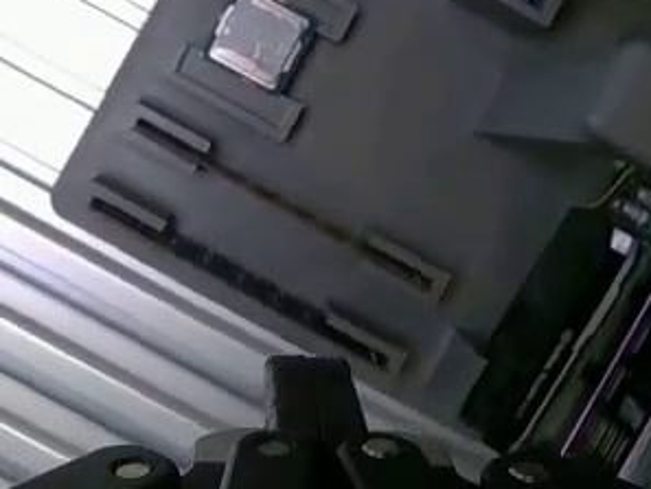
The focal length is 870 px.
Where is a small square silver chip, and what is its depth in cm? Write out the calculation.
Position in the image: (261, 36)
Opposite edges: (223, 17), (297, 59)
Span in pixels = sqrt((297 - 223)^2 + (59 - 17)^2) = 85 px
Physical span: about 3.4 cm
Depth = focal length * physical span / span in pixels = 870 * 3.4 / 85 = 34.8 cm
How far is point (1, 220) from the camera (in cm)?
36.8
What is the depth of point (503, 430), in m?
0.298
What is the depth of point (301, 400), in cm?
13.8
